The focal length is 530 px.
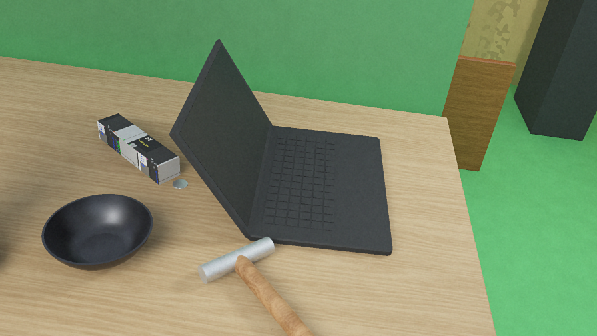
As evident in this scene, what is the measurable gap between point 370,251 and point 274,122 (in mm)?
399

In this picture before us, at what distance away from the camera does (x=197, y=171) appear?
72.0 cm

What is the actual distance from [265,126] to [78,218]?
385 millimetres

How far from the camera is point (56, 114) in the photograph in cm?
103.1

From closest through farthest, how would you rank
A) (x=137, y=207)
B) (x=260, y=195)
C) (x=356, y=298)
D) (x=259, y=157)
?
(x=356, y=298)
(x=137, y=207)
(x=260, y=195)
(x=259, y=157)

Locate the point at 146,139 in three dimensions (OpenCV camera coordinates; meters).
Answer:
(-0.266, -0.051, 0.918)

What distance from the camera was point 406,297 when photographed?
0.729 m

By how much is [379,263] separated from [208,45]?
0.714 m

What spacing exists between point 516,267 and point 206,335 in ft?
4.801

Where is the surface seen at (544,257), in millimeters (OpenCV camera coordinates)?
(875, 319, 1871)

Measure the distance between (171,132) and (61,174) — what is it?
0.306m

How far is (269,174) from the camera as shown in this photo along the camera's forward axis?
0.913 m

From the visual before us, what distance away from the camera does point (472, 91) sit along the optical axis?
6.790 ft

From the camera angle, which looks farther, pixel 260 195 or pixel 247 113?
pixel 247 113

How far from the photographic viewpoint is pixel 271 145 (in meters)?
0.987

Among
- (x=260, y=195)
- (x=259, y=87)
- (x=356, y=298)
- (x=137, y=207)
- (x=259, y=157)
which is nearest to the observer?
(x=356, y=298)

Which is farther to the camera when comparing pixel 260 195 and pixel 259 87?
pixel 259 87

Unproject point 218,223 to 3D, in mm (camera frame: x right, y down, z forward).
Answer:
(-125, 86, 816)

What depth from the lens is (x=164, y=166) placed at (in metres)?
0.869

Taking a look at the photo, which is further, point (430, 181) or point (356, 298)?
point (430, 181)

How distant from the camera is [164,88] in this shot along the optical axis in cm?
115.7

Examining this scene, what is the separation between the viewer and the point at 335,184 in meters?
0.906

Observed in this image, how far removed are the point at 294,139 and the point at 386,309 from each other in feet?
1.345
